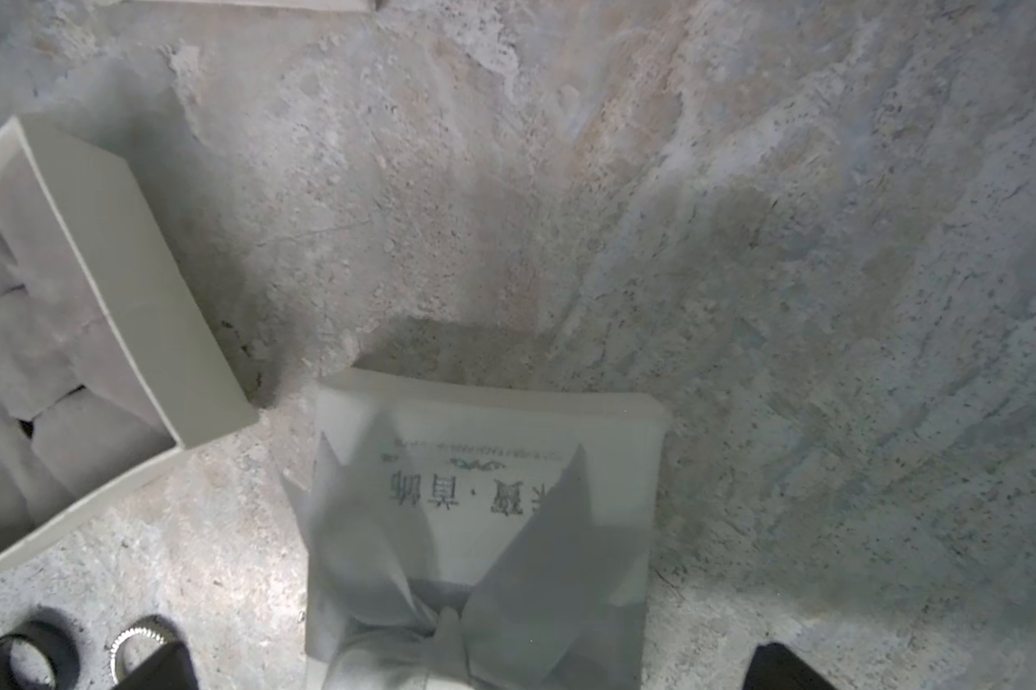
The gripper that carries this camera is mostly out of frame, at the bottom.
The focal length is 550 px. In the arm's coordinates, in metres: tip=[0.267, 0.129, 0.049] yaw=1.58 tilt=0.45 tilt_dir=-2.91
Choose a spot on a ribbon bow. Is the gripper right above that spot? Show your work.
Ribbon bow: at (534, 642)
Where the gripper would land: (475, 623)
Error right in the picture: about 0.012 m
Error up in the picture: about -0.003 m
Picture right, in the arm's axes = (cos(yaw), sin(yaw)) = (cos(1.58), sin(1.58)) = (-0.009, 1.000)
Picture up, in the arm's axes = (-sin(yaw), cos(yaw)) = (-1.000, -0.009)
Move = error right * picture right + error up * picture up = 0.012 * (-0.009, 1.000) + (-0.003) * (-1.000, -0.009) = (0.003, 0.012) m
Goal = tip + move = (0.267, 0.129) + (0.003, 0.012) = (0.270, 0.141) m
Distance to move = sqrt(0.003^2 + 0.012^2) = 0.012 m
Lined up (within 0.02 m)? 0.012 < 0.02, so yes
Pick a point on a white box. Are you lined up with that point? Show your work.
White box: at (84, 177)
Where the gripper would land: (475, 623)
Error right in the picture: about -0.092 m
Error up in the picture: about 0.089 m
Picture right, in the arm's axes = (cos(yaw), sin(yaw)) = (cos(1.58), sin(1.58)) = (-0.009, 1.000)
Picture up, in the arm's axes = (-sin(yaw), cos(yaw)) = (-1.000, -0.009)
Move = error right * picture right + error up * picture up = -0.092 * (-0.009, 1.000) + 0.089 * (-1.000, -0.009) = (-0.088, -0.093) m
Goal = tip + move = (0.267, 0.129) + (-0.088, -0.093) = (0.179, 0.036) m
Distance to move = sqrt((-0.088)^2 + (-0.093)^2) = 0.128 m
Lined up (within 0.02 m)? 0.128 >= 0.02, so no
